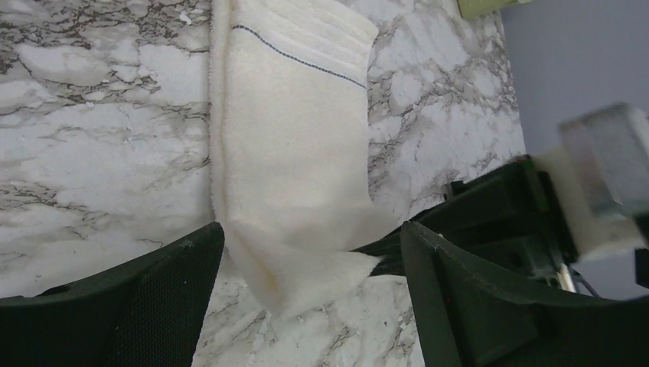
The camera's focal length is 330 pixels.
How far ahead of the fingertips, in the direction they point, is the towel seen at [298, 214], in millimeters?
74 mm
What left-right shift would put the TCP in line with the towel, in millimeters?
Left by 15 mm
